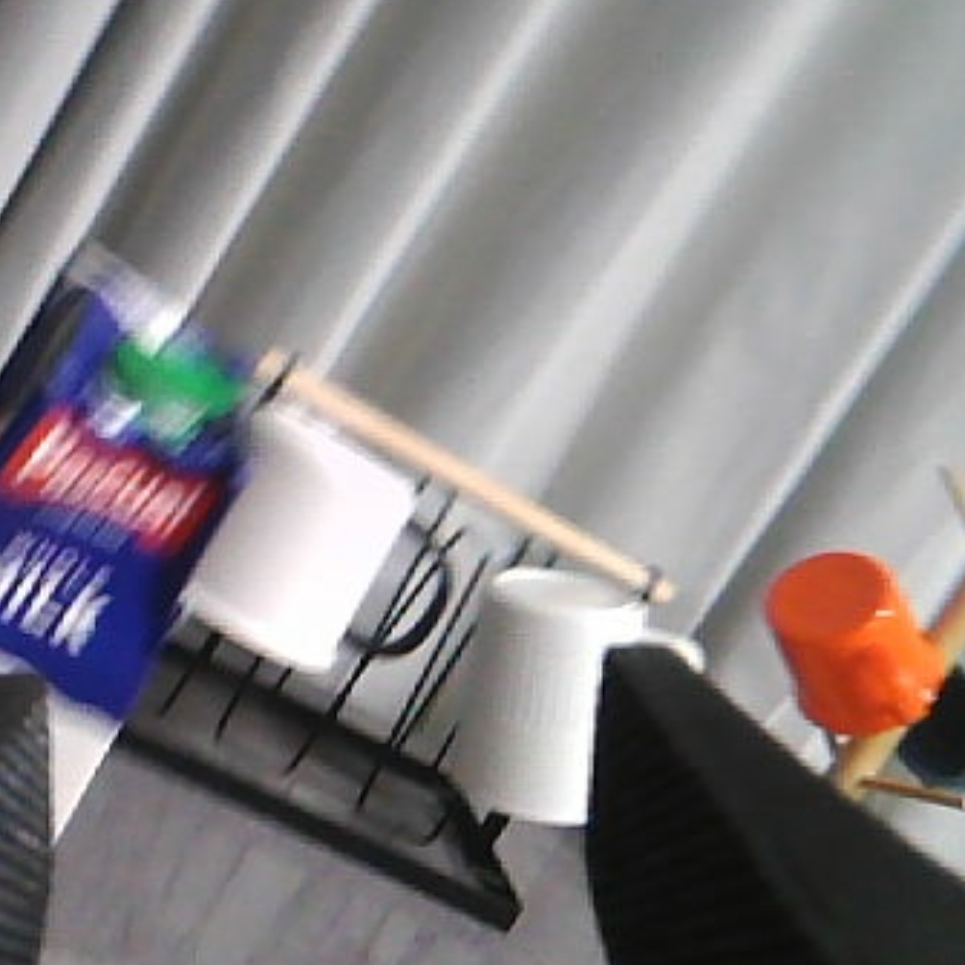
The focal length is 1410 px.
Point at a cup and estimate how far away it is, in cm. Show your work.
Pixel: (548, 626)
Edge pixels: (468, 795), (621, 593)
Size in the image = sqrt((621 - 468)^2 + (795 - 593)^2) = 253 px
Actual size ≈ 11.8 cm
Depth = focal length * actual size / size in the image = 1410 * 11.8 / 253 = 65.8 cm
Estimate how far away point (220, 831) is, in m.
0.611
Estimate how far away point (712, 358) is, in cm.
84.0
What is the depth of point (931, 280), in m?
0.834
